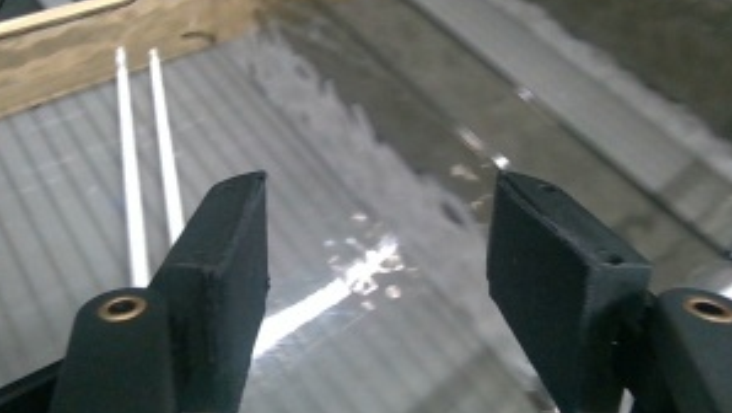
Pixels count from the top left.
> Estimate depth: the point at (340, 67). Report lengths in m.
roughly 0.209 m
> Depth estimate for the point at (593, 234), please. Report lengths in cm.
roughly 8.0 cm
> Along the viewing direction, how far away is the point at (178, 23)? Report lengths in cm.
roughly 26.7 cm
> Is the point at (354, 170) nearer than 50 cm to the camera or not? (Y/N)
Y
